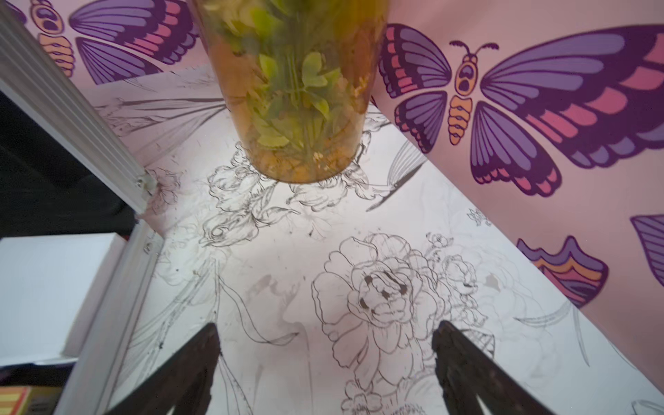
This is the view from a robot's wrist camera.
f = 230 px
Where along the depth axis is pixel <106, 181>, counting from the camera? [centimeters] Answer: 15.4
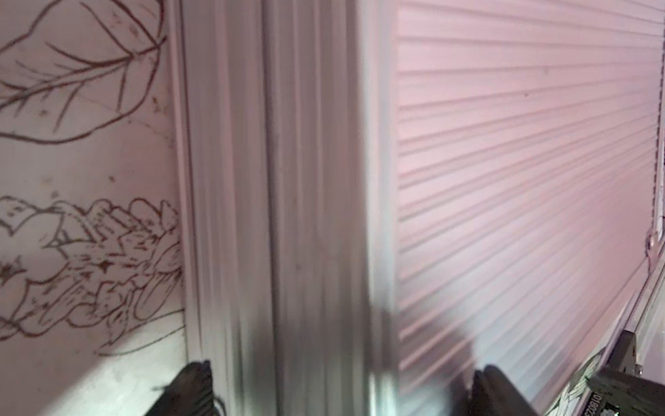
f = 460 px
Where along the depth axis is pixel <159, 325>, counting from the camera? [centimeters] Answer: 11.7
